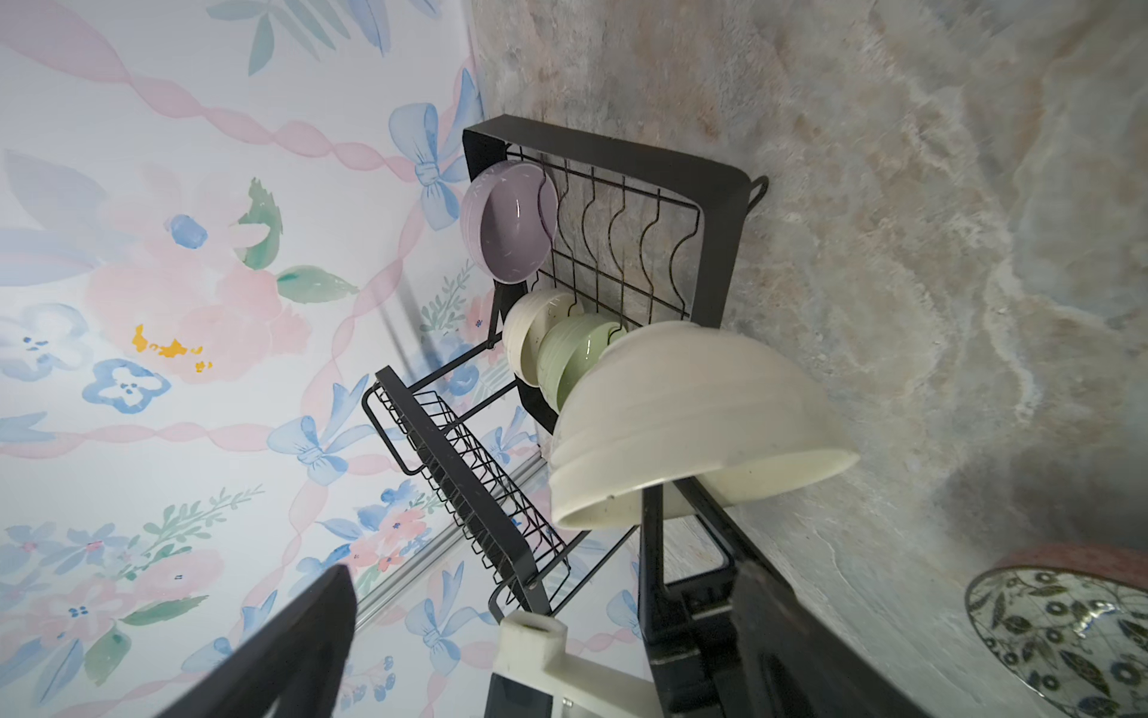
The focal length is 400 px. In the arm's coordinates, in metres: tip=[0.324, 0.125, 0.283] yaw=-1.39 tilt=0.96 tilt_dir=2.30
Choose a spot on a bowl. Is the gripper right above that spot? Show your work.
Bowl: at (508, 220)
Where the gripper would land: (976, 179)
Gap right in the picture: about -0.302 m
Gap up in the picture: about -0.143 m
Picture right, in the arm's axes = (cos(yaw), sin(yaw)) = (cos(-1.39), sin(-1.39)) = (0.180, -0.984)
Picture up, in the arm's axes = (-sin(yaw), cos(yaw)) = (0.984, 0.180)
Move = gap right * picture right + gap up * picture up = -0.302 * (0.180, -0.984) + (-0.143) * (0.984, 0.180) = (-0.195, 0.271) m
Target = tip + move = (0.324, 0.125) + (-0.195, 0.271) = (0.129, 0.396) m
Length of the move = sqrt((-0.195)^2 + 0.271^2) = 0.334 m
Lined up (within 0.02 m)? 0.334 >= 0.02, so no
